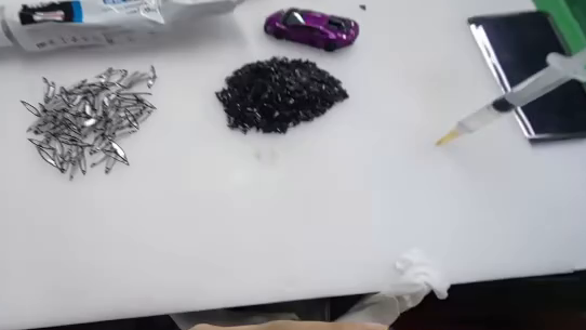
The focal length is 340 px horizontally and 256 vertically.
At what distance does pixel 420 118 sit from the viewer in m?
0.309

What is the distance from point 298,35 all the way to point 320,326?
292 millimetres

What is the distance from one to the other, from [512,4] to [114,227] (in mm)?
436

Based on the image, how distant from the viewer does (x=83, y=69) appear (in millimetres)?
283

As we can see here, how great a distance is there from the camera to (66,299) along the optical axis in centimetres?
17.5

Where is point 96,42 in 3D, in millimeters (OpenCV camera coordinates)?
(-160, -130, 291)

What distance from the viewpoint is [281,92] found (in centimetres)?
28.2

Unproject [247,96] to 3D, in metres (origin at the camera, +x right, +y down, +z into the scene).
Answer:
(-0.037, -0.065, 0.281)

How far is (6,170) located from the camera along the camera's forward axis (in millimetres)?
220

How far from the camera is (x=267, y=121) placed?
0.277 m

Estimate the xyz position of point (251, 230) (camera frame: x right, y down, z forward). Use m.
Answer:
(-0.028, 0.059, 0.228)

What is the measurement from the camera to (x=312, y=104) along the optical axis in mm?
289

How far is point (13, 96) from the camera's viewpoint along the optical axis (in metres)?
0.256

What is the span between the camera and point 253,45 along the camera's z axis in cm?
32.5

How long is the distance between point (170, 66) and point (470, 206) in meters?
0.266
